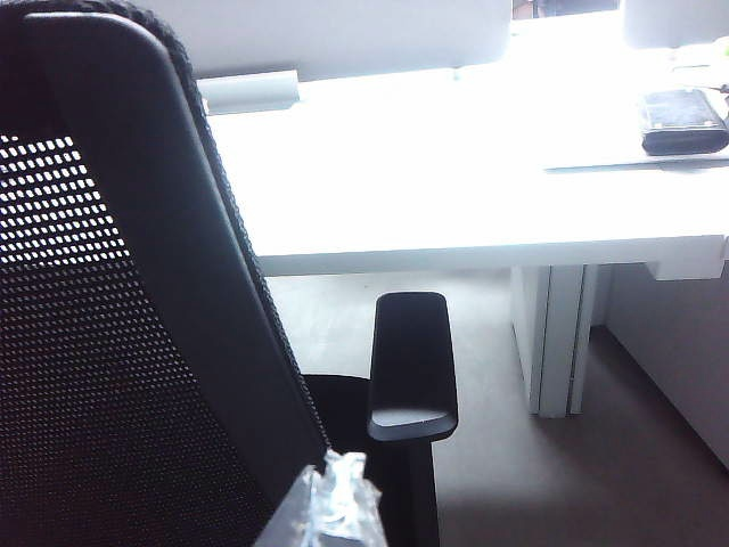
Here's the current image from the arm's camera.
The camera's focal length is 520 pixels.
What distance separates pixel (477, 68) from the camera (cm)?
106.0 cm.
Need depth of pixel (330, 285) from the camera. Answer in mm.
Somewhere near 1835 mm.
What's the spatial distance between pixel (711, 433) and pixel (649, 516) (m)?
About 0.231 m, straight-line.
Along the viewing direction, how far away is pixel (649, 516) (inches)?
39.6 in, roughly.
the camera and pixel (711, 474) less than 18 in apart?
no
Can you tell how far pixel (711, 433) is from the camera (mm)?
It's about 1082 mm away.
